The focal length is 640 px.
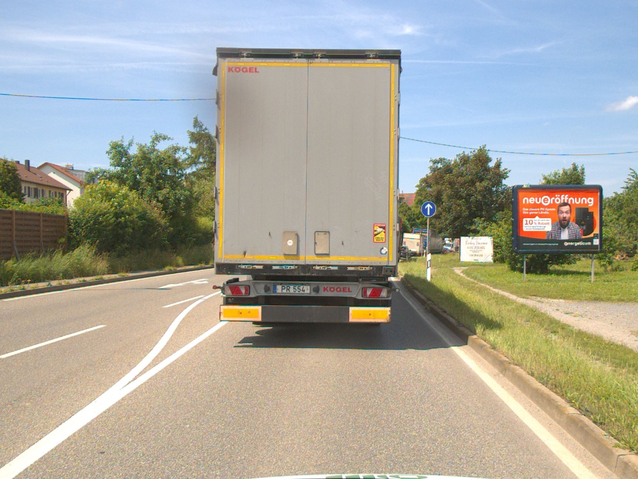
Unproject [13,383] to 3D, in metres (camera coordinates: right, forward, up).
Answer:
(-3.19, 6.86, -1.43)

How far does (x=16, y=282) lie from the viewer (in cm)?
1817

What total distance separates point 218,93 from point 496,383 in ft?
16.7

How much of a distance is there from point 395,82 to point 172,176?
2599 cm

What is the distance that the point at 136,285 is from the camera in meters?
20.0

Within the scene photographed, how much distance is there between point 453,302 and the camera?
46.2ft

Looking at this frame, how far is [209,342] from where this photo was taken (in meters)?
9.39

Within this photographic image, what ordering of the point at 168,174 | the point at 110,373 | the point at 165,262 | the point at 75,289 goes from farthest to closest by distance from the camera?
the point at 168,174 → the point at 165,262 → the point at 75,289 → the point at 110,373

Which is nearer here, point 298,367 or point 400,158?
point 298,367

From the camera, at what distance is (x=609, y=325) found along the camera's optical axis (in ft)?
47.5

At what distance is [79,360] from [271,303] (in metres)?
2.91

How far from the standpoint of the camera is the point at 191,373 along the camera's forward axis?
733cm

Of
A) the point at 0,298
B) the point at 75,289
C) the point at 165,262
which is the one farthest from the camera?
the point at 165,262

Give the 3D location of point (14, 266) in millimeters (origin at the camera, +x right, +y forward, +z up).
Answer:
(-8379, 18064, -720)

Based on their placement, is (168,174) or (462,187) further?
(462,187)

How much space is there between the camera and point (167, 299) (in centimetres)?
1579

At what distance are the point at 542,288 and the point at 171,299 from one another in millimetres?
14703

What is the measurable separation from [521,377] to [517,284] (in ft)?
66.3

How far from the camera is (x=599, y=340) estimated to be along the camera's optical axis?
39.3ft

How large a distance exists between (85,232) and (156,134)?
11324mm

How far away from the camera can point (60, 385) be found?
6724mm

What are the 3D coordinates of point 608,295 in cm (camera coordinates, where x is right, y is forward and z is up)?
(1029, 2254, -189)

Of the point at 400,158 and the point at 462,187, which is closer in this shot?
the point at 400,158
